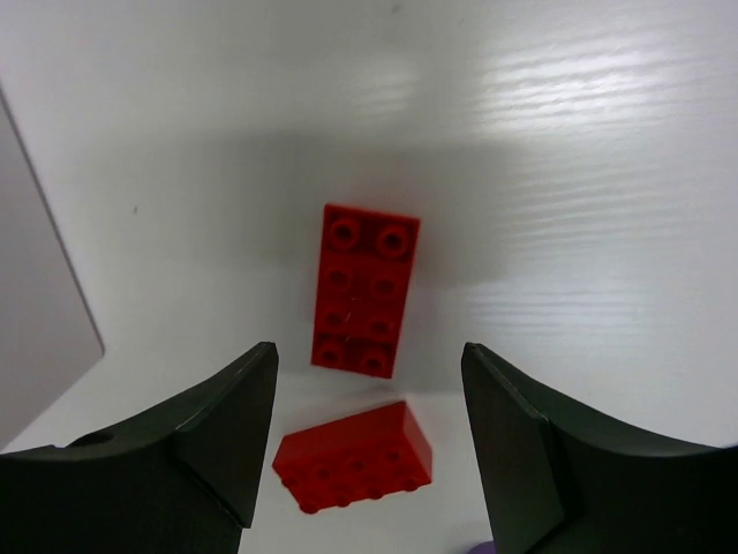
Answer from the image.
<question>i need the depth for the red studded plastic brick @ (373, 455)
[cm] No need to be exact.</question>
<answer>Its depth is about 19 centimetres.</answer>
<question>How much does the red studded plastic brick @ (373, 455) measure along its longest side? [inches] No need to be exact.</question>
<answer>Roughly 3 inches.</answer>
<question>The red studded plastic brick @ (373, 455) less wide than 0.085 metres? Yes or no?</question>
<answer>Yes.</answer>
